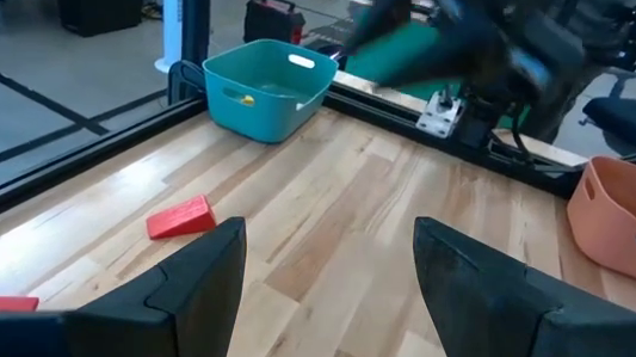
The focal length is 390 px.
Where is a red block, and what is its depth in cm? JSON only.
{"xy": [189, 219], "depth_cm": 36.8}
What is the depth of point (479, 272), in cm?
7.5
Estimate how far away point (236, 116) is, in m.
0.52
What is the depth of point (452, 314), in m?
0.09
